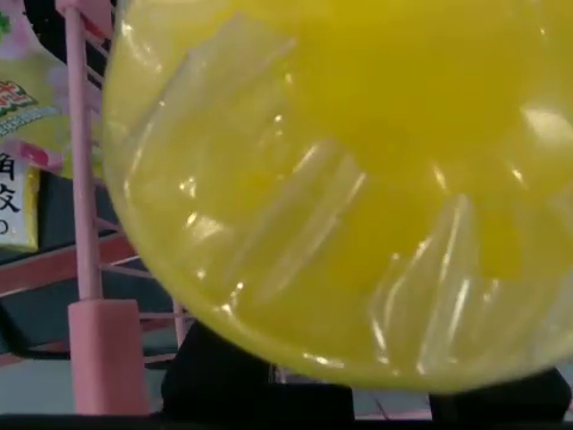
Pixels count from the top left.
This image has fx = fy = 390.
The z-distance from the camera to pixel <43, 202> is 0.451m.
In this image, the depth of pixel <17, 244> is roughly 0.439m.
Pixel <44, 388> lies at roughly 0.953m from the camera.
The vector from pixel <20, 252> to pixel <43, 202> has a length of 0.059m.
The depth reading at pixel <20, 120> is 0.344m.
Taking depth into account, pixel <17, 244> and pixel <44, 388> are 0.695m apart.
